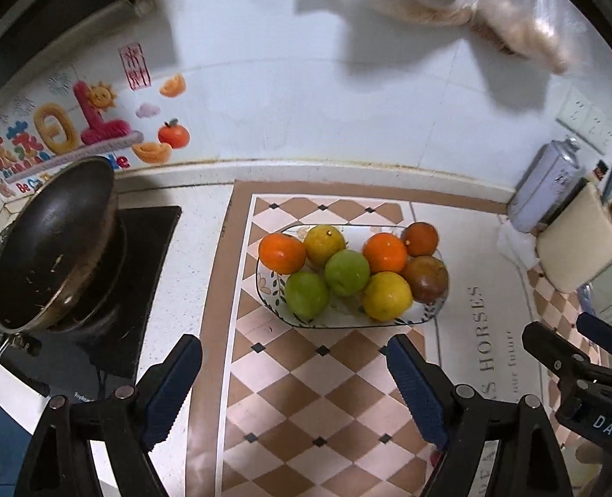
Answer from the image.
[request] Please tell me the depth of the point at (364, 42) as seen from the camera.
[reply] 27.2cm
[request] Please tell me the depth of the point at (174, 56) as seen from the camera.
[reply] 27.5cm
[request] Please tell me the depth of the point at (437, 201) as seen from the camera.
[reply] 47.9cm
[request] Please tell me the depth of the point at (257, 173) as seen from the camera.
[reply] 47.2cm
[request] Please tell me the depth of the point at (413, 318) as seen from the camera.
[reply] 32.7cm
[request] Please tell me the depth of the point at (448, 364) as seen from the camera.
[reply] 31.2cm
